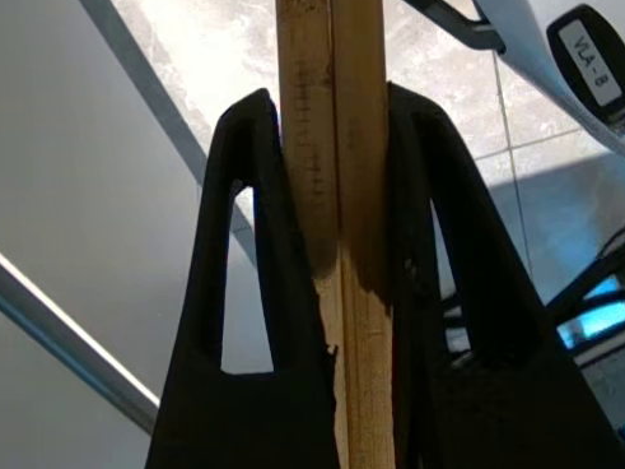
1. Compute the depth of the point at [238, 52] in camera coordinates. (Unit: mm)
~995 mm
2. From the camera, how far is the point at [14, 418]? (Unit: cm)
~48.4 cm
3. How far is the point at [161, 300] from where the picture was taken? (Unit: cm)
~79.2 cm
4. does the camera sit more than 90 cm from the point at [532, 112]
yes
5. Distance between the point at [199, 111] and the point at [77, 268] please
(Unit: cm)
~48.2 cm
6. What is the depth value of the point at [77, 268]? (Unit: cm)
~62.1 cm
